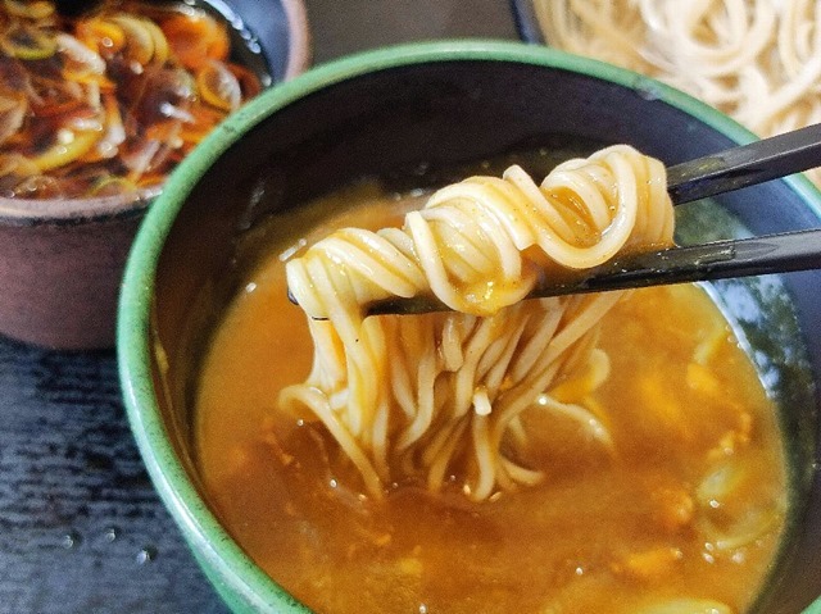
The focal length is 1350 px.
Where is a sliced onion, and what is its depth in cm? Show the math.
Position in the image: (67, 150)
Endpoints: (36, 164), (101, 132)
Apparent size = √((101 - 36)² + (164 - 132)²) = 72 px
Physical size ≈ 2.0 cm
Depth = focal length × physical size / apparent size = 1350 × 2.0 / 72 = 37.5 cm
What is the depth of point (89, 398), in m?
0.357
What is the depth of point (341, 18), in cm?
46.2
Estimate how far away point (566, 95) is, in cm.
34.0
